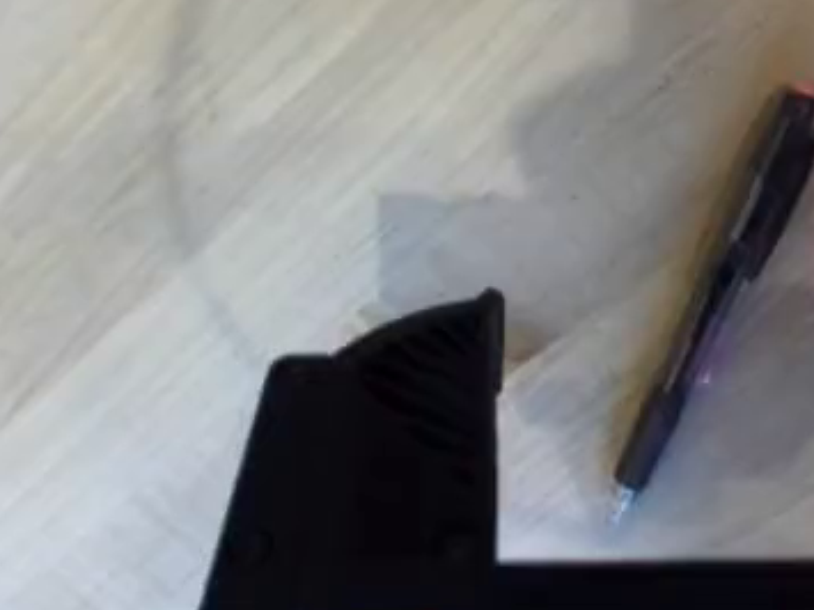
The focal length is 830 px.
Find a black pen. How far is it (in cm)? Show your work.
Position in the image: (721, 301)
Edges: (637, 496), (808, 93)
Span in the image = sqrt((808 - 637)^2 + (496 - 93)^2) = 438 px
Physical span: about 12.8 cm
Distance = focal length * physical span / span in the image = 830 * 12.8 / 438 = 24.3 cm
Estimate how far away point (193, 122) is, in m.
0.246
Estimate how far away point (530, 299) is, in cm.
25.4
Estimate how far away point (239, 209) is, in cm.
25.2
